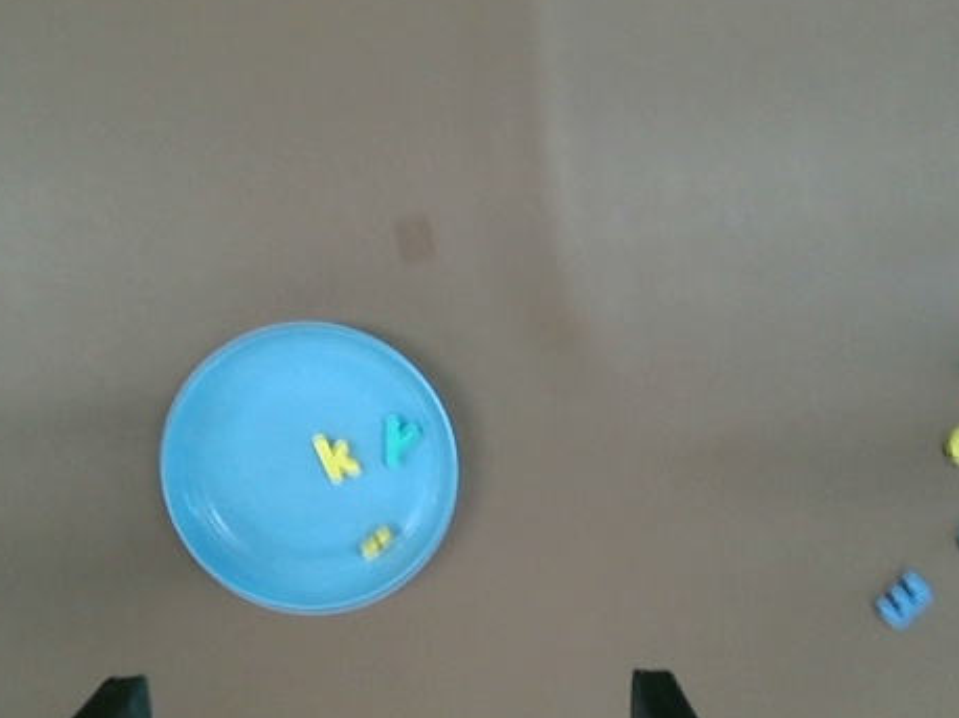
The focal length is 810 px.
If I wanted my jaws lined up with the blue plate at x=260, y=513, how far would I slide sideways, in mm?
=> 120 to the left
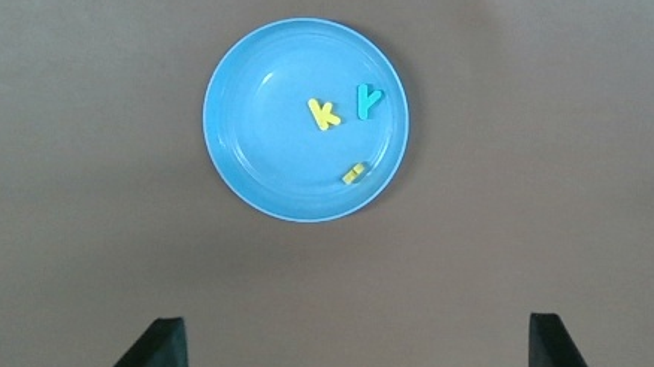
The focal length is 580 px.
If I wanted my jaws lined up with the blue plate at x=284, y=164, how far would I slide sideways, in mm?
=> 103 to the left
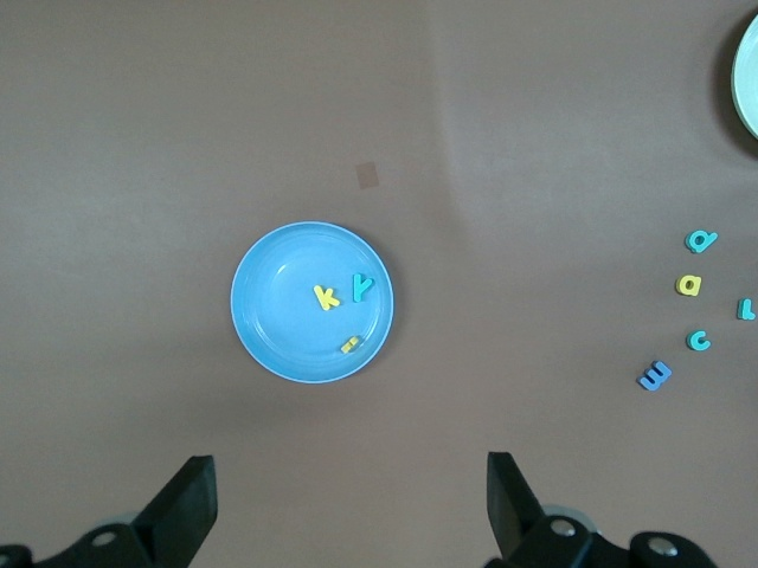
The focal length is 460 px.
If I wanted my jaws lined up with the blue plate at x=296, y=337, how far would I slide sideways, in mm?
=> 98 to the left
